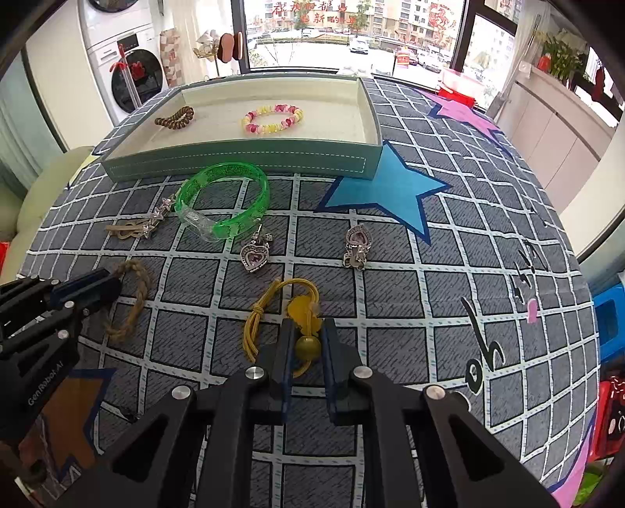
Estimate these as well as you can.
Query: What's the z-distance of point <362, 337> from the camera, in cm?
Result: Around 12.8 cm.
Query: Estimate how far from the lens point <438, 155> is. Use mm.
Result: Roughly 221 mm.
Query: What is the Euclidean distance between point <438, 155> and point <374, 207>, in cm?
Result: They're about 13.4 cm apart.
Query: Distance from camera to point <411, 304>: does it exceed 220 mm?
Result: no
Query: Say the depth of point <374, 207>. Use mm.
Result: Depth: 176 mm.
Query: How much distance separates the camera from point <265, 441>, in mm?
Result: I'd say 99 mm.
